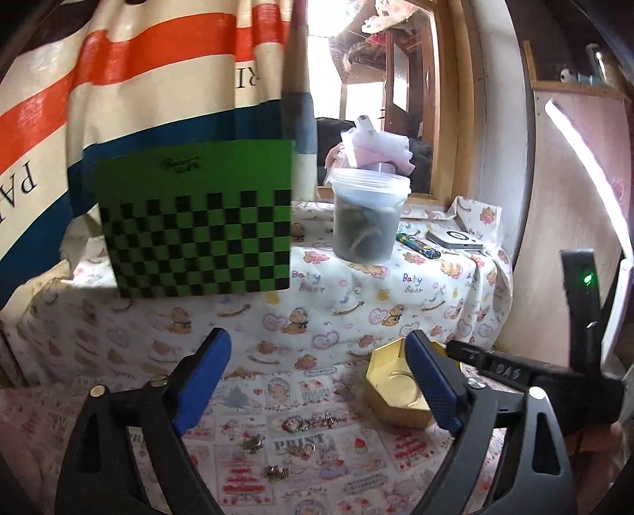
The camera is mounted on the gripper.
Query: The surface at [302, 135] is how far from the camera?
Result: 21.5 centimetres.
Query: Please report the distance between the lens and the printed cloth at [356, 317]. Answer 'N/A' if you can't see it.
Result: 29.1 centimetres.
